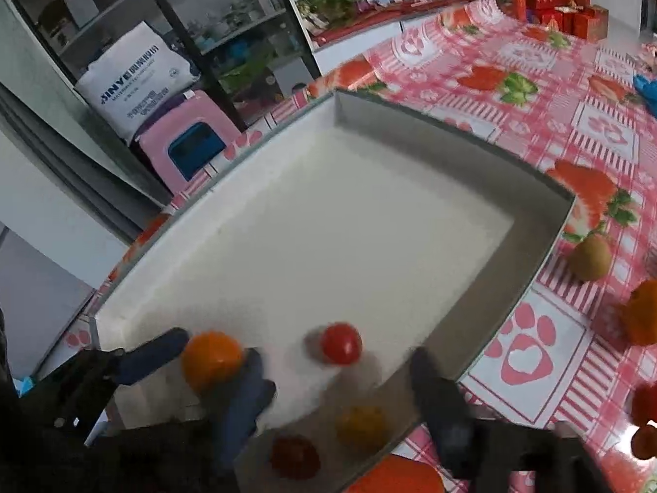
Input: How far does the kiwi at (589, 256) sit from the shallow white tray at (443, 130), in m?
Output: 0.123 m
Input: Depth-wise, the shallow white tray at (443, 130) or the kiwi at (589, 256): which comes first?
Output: The kiwi
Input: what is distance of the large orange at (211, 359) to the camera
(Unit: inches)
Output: 5.4 in
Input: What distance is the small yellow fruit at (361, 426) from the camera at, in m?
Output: 0.122 m
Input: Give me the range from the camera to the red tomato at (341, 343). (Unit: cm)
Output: 14.5 cm
